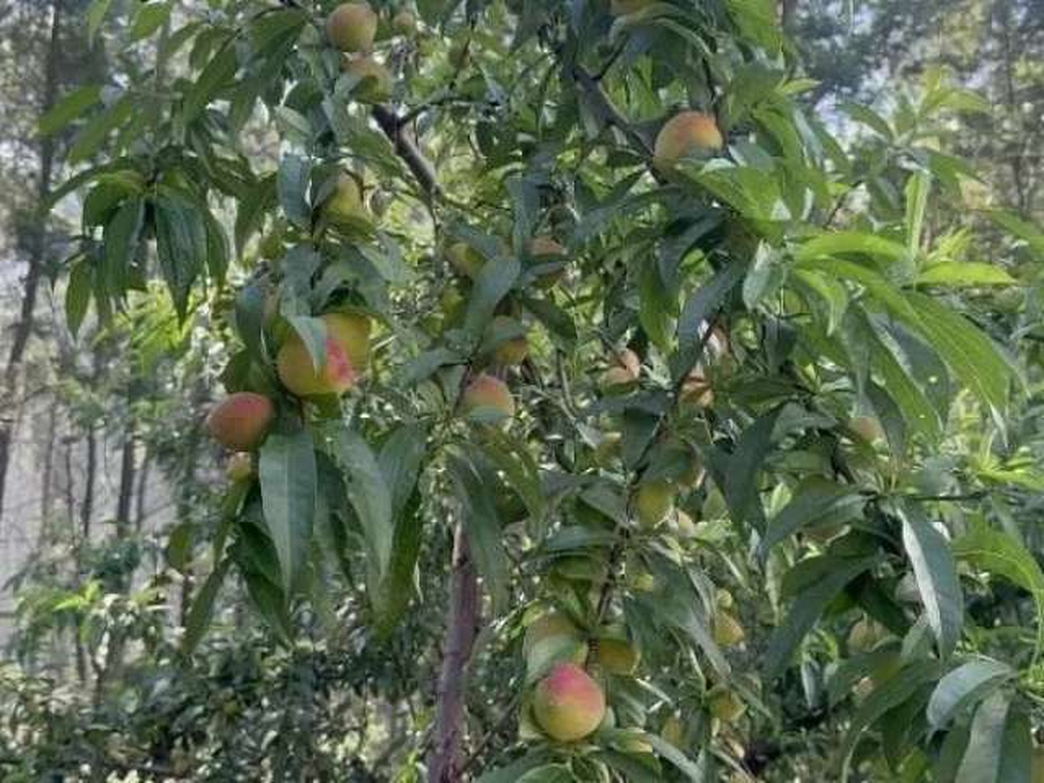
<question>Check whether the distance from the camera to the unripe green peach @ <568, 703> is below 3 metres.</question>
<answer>yes</answer>
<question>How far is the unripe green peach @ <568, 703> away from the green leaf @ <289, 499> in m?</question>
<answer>As the crow flies, the unripe green peach @ <568, 703> to the green leaf @ <289, 499> is 0.29 metres.</answer>
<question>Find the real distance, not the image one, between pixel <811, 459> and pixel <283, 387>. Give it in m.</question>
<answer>The distance from pixel <811, 459> to pixel <283, 387> is 0.45 metres.</answer>
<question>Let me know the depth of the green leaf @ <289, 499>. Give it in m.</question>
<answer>The distance between the camera and the green leaf @ <289, 499> comes out to 1.28 metres.</answer>
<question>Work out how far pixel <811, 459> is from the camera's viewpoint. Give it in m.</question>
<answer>The z-distance from the camera to pixel <811, 459> is 1.53 metres.</answer>
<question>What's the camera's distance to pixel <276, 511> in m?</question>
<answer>The distance between the camera and pixel <276, 511> comes out to 1.27 metres.</answer>
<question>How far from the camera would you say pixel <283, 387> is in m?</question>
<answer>Looking through the camera, pixel <283, 387> is about 1.38 metres away.</answer>
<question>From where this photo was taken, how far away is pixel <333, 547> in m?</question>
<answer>The depth of pixel <333, 547> is 1.37 metres.</answer>
